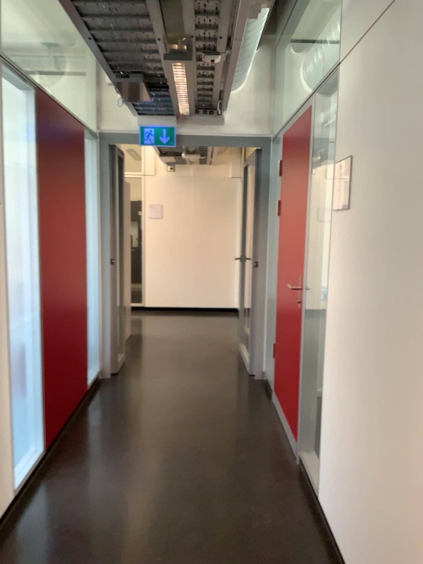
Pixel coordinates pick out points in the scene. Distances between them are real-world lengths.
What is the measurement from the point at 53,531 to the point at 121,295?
2.80 metres

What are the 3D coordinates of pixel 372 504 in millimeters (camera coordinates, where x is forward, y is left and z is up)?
(1594, -538, -754)

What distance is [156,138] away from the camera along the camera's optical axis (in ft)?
13.6

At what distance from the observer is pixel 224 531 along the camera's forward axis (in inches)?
86.9

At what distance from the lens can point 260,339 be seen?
413 centimetres

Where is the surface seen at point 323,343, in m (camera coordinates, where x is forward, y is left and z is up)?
(2.31, -0.54, -0.31)

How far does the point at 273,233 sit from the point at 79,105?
1973mm

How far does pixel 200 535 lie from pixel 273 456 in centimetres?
88

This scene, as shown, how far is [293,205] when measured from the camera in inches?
126

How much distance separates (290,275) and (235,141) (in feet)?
5.00

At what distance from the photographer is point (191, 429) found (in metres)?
3.27

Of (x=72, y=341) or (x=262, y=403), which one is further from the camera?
(x=262, y=403)

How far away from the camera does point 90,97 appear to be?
4012 mm

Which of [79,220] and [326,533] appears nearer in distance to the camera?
[326,533]

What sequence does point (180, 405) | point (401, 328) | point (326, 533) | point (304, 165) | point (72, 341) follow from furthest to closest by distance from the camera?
point (180, 405)
point (72, 341)
point (304, 165)
point (326, 533)
point (401, 328)

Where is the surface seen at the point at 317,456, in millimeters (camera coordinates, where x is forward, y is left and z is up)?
(2320, -513, -860)

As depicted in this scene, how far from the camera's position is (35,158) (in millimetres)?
2531

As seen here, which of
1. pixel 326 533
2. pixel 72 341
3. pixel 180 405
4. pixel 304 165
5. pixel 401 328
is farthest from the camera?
pixel 180 405

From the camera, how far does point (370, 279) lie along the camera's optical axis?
166 centimetres

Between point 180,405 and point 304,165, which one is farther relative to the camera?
point 180,405

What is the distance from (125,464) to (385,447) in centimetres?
176

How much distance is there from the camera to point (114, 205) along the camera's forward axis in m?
4.47

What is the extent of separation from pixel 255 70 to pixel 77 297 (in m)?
2.37
